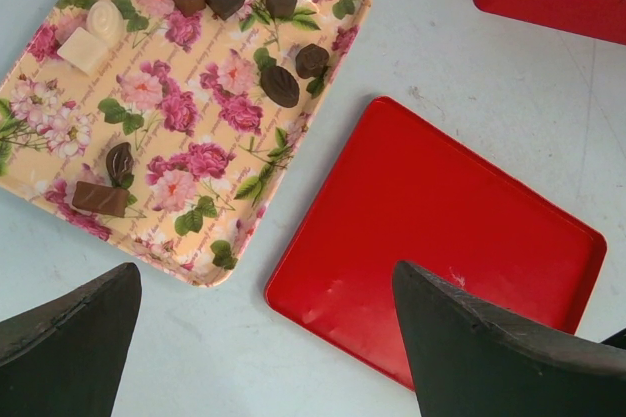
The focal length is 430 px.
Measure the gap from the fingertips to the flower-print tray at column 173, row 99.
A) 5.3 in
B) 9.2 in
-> B
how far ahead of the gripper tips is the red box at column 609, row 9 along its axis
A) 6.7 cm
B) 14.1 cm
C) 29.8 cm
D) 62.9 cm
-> C
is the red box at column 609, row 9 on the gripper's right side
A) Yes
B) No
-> A
